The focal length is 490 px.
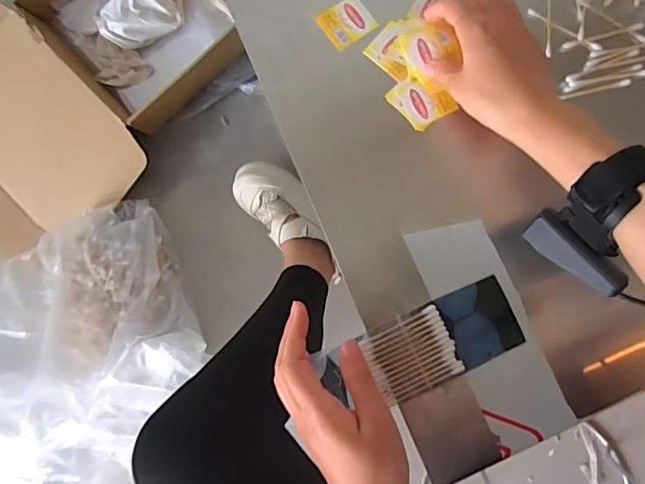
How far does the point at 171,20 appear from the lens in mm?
894

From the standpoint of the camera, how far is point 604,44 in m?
0.381

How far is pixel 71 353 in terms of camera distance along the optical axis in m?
0.901

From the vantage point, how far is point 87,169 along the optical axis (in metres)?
0.959

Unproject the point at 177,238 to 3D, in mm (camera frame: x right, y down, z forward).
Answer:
(-250, -12, 926)

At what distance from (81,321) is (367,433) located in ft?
2.005

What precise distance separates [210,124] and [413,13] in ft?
1.917

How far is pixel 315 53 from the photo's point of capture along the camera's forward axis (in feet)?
1.396

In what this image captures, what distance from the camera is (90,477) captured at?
2.518ft

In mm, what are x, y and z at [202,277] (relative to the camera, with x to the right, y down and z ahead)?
(-208, 58, 937)

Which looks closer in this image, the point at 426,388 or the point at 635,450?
the point at 426,388

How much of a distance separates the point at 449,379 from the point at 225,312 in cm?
61.2

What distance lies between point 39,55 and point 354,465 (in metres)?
0.888

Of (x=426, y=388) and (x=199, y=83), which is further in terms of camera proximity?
(x=199, y=83)

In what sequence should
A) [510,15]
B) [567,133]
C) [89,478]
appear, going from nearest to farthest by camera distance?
[567,133]
[510,15]
[89,478]

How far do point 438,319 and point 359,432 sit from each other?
11.1cm

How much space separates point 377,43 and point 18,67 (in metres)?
0.769

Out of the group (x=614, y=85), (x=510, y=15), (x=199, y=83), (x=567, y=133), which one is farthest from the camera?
(x=199, y=83)

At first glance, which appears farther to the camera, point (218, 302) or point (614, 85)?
point (218, 302)

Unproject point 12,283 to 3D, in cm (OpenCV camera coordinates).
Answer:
(-45.5, 5.5, 82.2)

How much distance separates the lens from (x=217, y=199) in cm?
93.4

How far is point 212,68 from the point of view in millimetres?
893

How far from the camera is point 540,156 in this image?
11.76 inches
